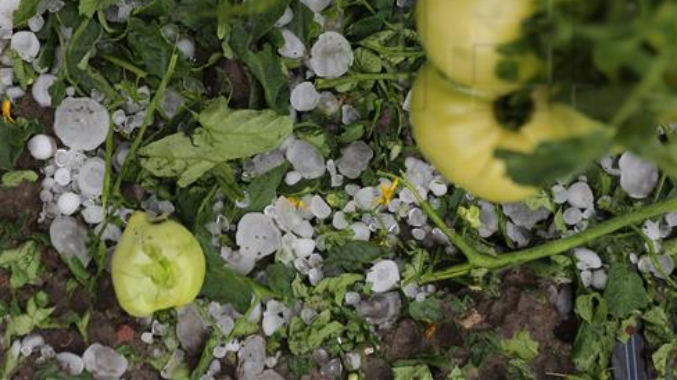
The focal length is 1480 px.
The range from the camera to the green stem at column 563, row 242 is sixty-seven centimetres.
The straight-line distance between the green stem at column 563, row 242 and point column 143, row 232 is nineteen centimetres.
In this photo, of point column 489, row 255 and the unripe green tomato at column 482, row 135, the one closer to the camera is the unripe green tomato at column 482, row 135.
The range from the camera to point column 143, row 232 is sixty-four centimetres.
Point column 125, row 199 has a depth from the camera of sixty-eight centimetres.
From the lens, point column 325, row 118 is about sixty-nine centimetres away.
